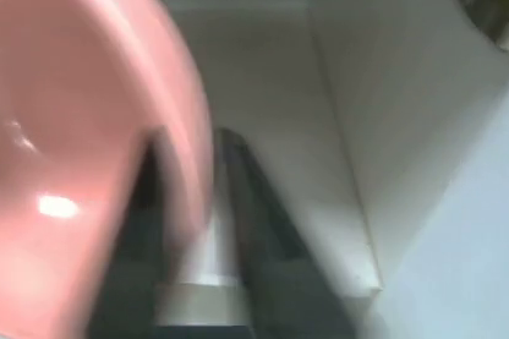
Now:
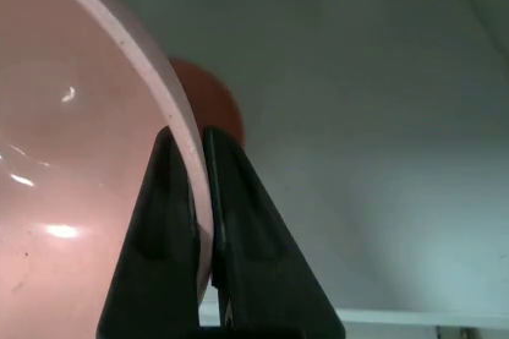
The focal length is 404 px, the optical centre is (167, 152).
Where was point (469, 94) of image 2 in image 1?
[327, 185]
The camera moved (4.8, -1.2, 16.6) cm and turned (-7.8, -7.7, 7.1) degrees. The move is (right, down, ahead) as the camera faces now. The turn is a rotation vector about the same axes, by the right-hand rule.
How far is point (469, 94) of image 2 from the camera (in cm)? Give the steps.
Same point in image 1: (327, 185)
Lens distortion: small
Without the rotation = (327, 185) rotated by (7.8, 7.7, -7.1) degrees = (394, 105)
Parallax in x = 394 - 469 = -75 px
Pixels from centre = 394 - 167 = 227 px
Depth = (focal length · move right - pixels from centre · move ahead) / parallax = (404 · 4.8 - 227 · 16.6) / (-75) = (1939.2 - 3768.2) / (-75) = -1829 / (-75) = 24.4 cm
